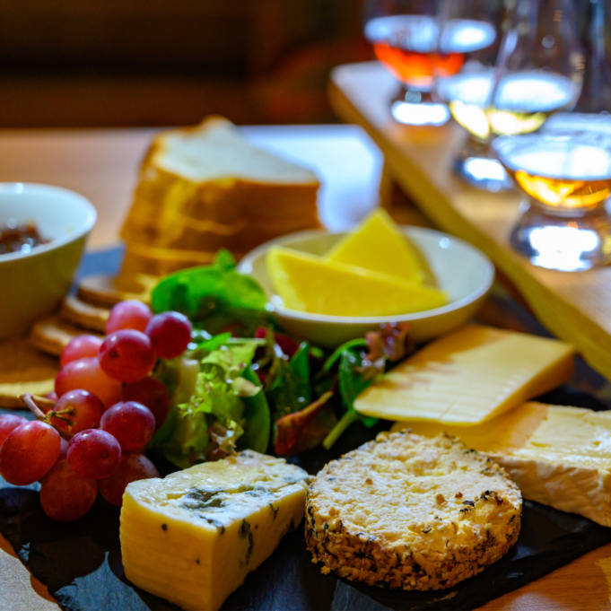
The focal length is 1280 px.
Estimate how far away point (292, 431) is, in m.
0.446
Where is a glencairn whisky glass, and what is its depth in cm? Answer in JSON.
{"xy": [565, 196], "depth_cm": 49.7}
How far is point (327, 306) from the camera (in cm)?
50.0
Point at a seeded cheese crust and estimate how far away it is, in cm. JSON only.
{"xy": [412, 511], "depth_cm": 39.9}
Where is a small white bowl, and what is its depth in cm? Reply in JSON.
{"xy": [424, 327], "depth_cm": 48.8}
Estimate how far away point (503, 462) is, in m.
0.428
